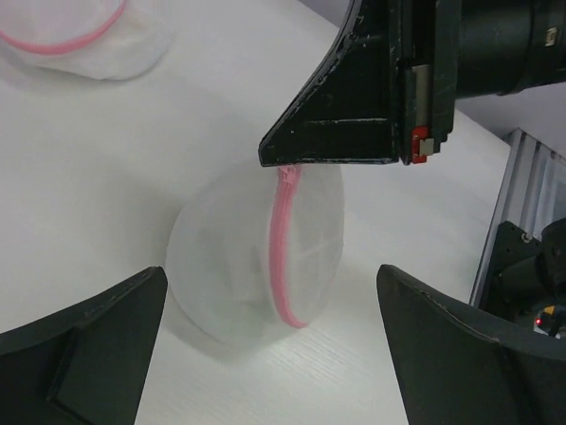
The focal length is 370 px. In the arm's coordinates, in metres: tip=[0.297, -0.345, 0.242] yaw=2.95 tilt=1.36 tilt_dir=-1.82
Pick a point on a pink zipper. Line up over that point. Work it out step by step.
Pink zipper: at (288, 173)
Going straight down, the gripper lands at: (209, 356)
Error right in the image ≈ 0.025 m
Error up in the image ≈ 0.091 m
Image right, in the arm's axes = (cos(yaw), sin(yaw)) = (cos(2.95), sin(2.95)) = (-0.982, 0.190)
Image up, in the arm's axes = (-sin(yaw), cos(yaw)) = (-0.190, -0.982)
Move = error right · image right + error up · image up = 0.025 · (-0.982, 0.190) + 0.091 · (-0.190, -0.982) = (-0.042, -0.085) m
Goal = tip + move = (0.297, -0.345) + (-0.042, -0.085) = (0.255, -0.430) m
Distance to move = √((-0.042)² + (-0.085)²) = 0.095 m
Lined up already (within 0.02 m)? 0.095 ≥ 0.02, so no
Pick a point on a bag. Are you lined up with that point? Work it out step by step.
Bag: at (93, 38)
Going straight down, the gripper lands at: (209, 356)
Error right in the image ≈ -0.148 m
Error up in the image ≈ 0.281 m
Image right, in the arm's axes = (cos(yaw), sin(yaw)) = (cos(2.95), sin(2.95)) = (-0.982, 0.190)
Image up, in the arm's axes = (-sin(yaw), cos(yaw)) = (-0.190, -0.982)
Move = error right · image right + error up · image up = -0.148 · (-0.982, 0.190) + 0.281 · (-0.190, -0.982) = (0.092, -0.304) m
Goal = tip + move = (0.297, -0.345) + (0.092, -0.304) = (0.389, -0.649) m
Distance to move = √(0.092² + (-0.304)²) = 0.318 m
Lined up (within 0.02 m)? 0.318 ≥ 0.02, so no
